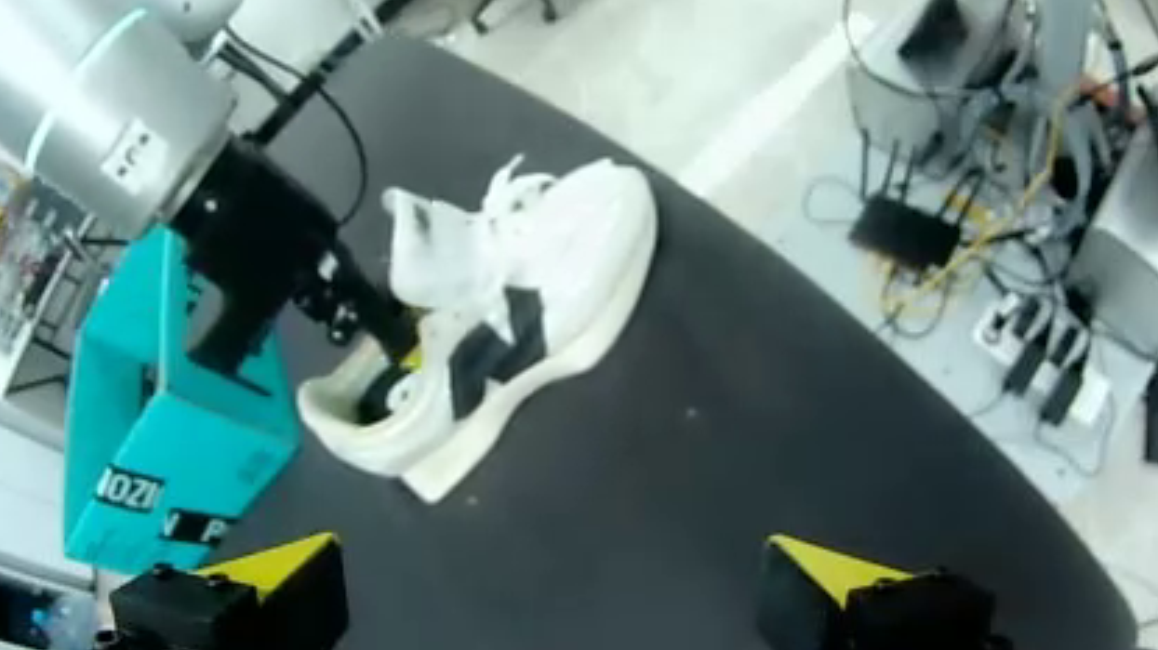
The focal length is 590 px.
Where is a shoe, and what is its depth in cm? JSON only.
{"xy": [528, 285], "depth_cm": 37.5}
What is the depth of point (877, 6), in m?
1.369
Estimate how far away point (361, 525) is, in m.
0.444
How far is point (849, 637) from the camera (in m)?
0.070
